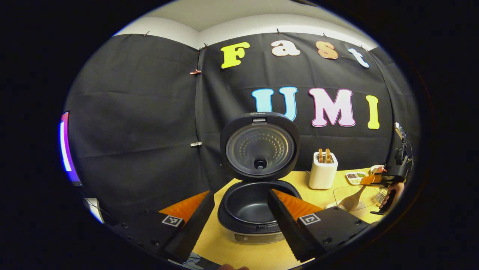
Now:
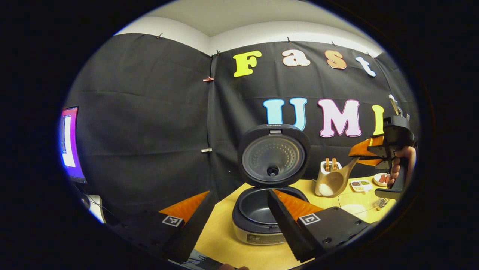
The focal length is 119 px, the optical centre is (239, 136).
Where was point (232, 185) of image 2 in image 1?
[224, 179]
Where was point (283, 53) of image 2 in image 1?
[272, 43]
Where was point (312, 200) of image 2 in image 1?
[306, 195]
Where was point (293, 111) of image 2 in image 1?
[283, 101]
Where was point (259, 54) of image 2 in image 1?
[248, 45]
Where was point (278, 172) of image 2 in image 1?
[266, 165]
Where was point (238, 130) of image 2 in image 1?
[226, 122]
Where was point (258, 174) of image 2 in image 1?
[245, 168]
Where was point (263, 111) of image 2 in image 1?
[252, 102]
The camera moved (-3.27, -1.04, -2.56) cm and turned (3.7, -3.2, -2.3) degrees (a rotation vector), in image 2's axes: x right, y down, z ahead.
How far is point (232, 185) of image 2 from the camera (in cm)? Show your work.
Match in image 1: (224, 179)
Lens distortion: too large to triangulate
Depth by eye ≈ 106.5 cm
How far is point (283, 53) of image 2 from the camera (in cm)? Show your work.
Match in image 1: (272, 43)
Lens distortion: too large to triangulate
Depth by eye ≈ 79.5 cm
